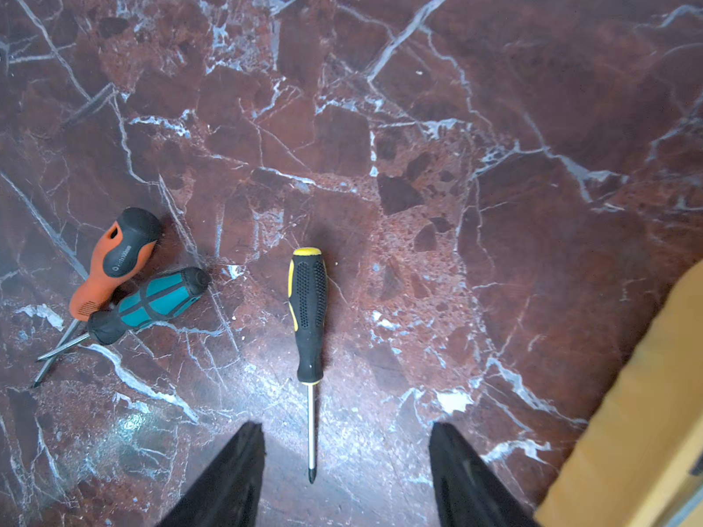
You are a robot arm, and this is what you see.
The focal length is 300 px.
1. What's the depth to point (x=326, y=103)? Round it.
20 cm
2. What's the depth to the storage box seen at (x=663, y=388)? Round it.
14 cm
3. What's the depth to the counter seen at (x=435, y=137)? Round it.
19 cm
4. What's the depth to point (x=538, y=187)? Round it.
18 cm
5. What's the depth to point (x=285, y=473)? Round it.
22 cm
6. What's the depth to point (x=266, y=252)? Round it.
21 cm
